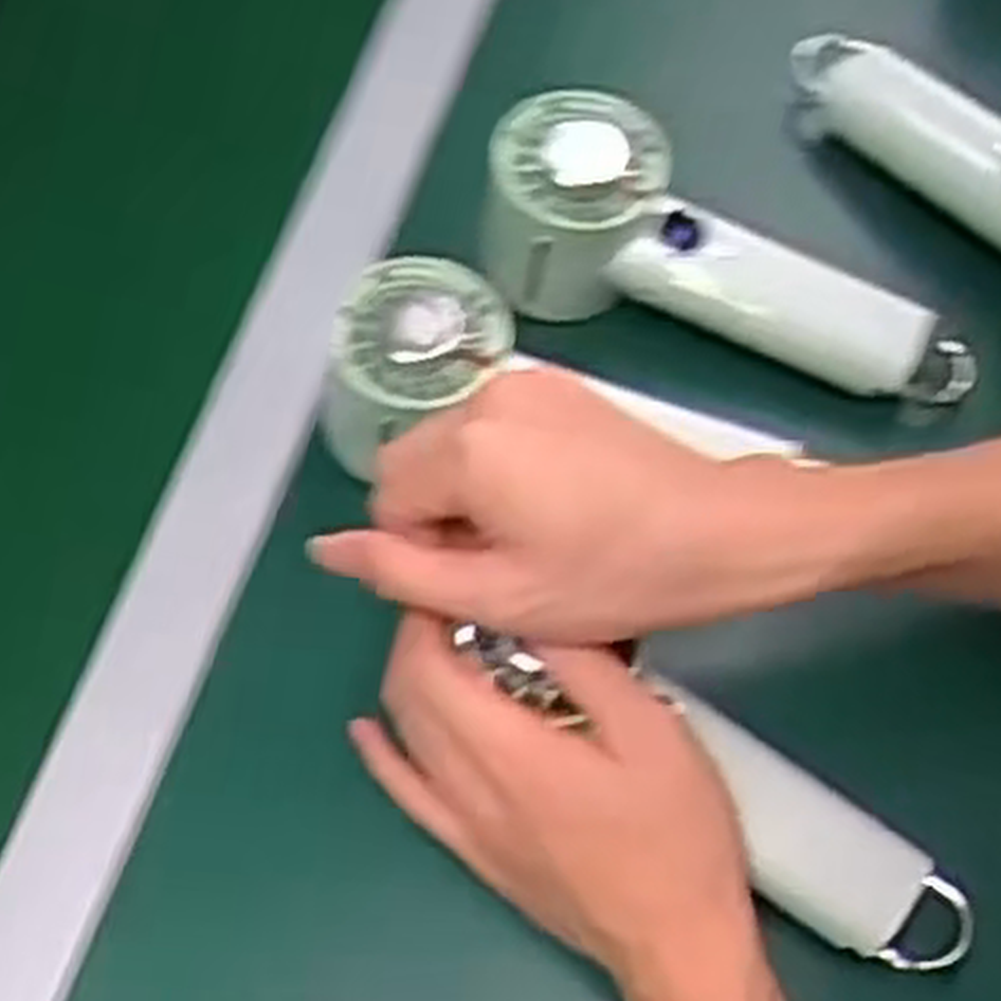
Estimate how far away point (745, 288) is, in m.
0.555
